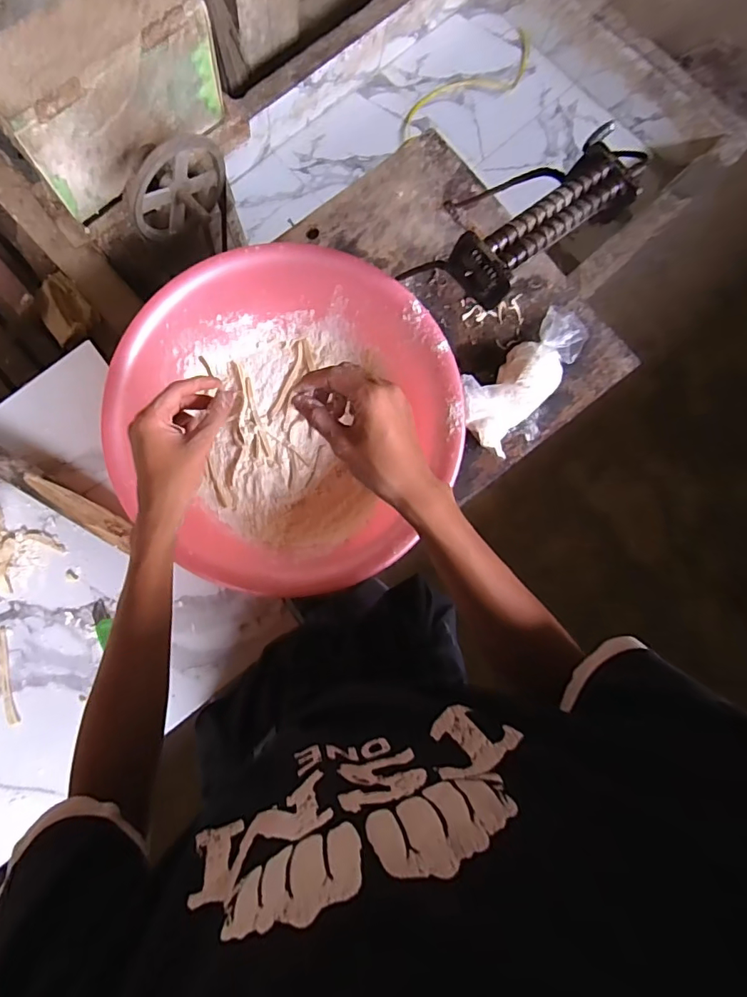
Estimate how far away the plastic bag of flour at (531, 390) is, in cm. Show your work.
Edge pixels: (571, 310), (473, 437)
Real size ≈ 21.8 cm
Size in pixels = √((571 - 473)² + (437 - 310)²) = 160 px
Focal length ≈ 490 px
Depth = focal length × real size / size in pixels = 490 × 21.8 / 160 = 66.8 cm
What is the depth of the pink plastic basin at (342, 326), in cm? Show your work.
Edge pixels: (99, 421), (464, 418)
Real size ≈ 46.4 cm
Size in pixels = √((464 - 99)² + (421 - 418)²) = 365 px
Depth = focal length × real size / size in pixels = 490 × 46.4 / 365 = 62.3 cm
